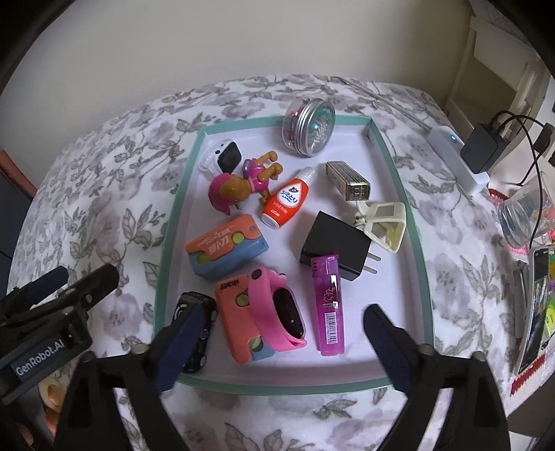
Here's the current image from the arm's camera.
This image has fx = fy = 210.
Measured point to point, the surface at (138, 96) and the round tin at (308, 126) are 53 cm apart.
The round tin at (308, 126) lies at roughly 19 cm from the camera.
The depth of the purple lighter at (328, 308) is 15 cm.
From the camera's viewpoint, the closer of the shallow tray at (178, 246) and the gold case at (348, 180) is the gold case.
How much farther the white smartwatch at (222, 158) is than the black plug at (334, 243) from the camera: 5 cm.
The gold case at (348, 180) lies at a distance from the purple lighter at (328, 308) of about 10 cm.
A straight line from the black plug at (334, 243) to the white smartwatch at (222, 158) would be 15 cm long.
